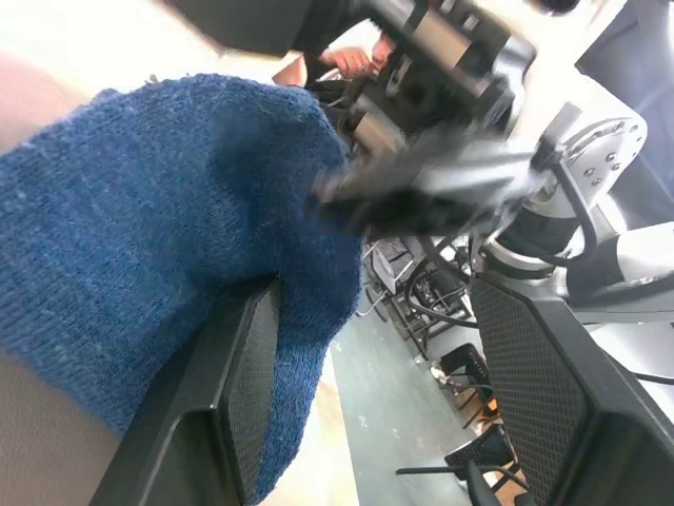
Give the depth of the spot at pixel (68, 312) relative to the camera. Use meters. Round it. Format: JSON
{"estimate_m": 0.06}
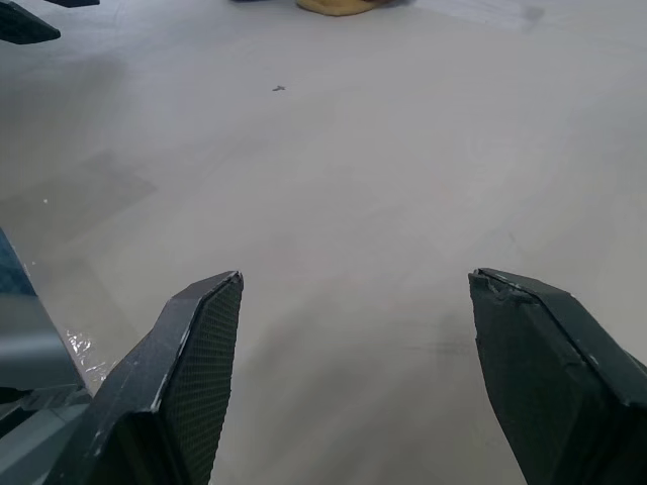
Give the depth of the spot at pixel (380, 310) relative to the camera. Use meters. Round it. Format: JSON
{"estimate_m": 0.14}
